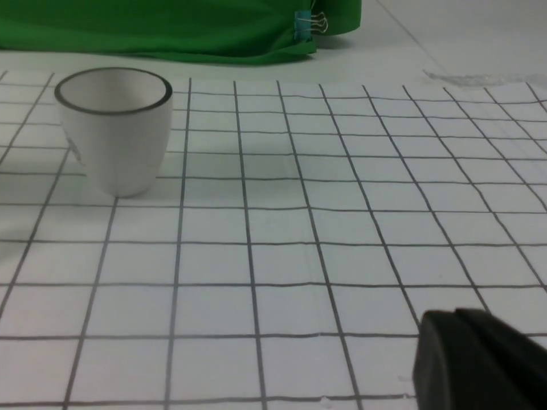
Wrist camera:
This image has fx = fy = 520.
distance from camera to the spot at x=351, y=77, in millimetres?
607 mm.
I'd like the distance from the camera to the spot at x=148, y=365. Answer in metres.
0.269 m.
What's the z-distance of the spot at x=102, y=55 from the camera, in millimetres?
598 mm.
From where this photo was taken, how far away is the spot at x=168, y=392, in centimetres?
25.8 cm.
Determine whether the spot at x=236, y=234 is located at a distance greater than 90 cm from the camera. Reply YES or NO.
NO.
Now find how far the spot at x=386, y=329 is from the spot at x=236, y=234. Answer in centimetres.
12.1 cm.
